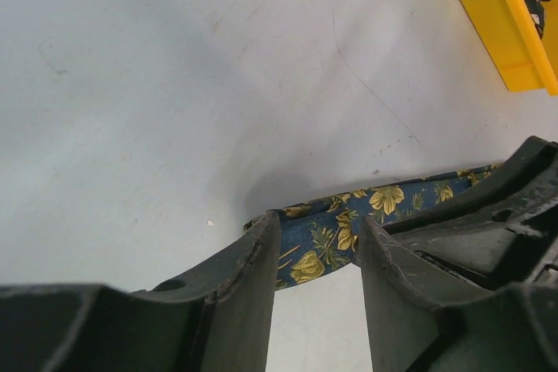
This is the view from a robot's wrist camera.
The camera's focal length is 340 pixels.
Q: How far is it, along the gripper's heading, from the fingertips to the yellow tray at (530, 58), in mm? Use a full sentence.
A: Ignoring sideways offset, the yellow tray at (530, 58) is ahead of the fingertips along the approach axis by 292 mm.
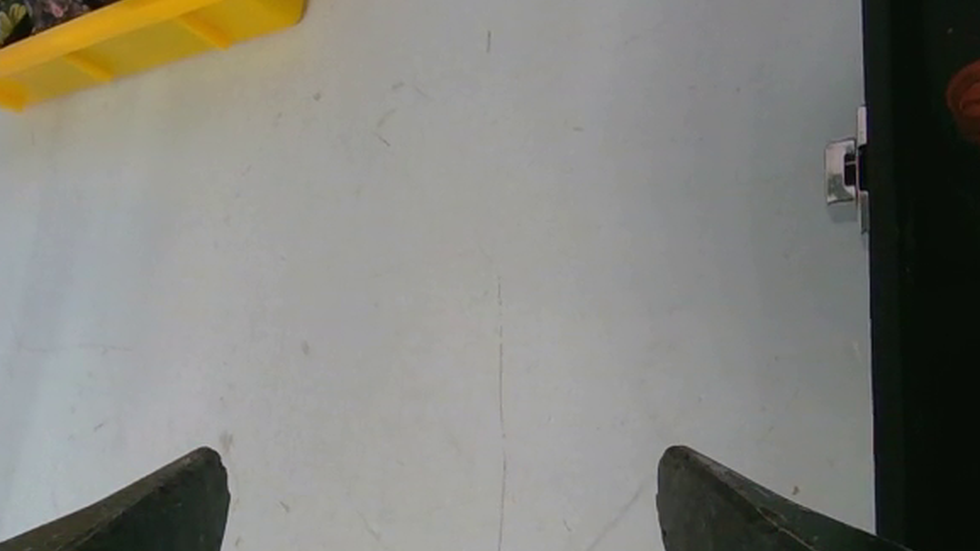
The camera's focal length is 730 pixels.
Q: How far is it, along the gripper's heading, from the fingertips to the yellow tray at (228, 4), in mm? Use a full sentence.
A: Ignoring sideways offset, the yellow tray at (228, 4) is ahead of the fingertips along the approach axis by 308 mm.
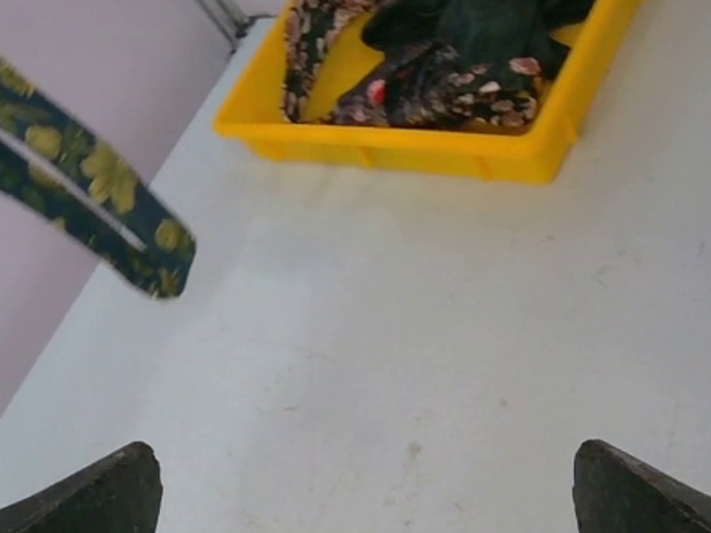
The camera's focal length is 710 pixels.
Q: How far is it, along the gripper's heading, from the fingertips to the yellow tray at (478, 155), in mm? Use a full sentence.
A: Ignoring sideways offset, the yellow tray at (478, 155) is ahead of the fingertips along the approach axis by 376 mm.
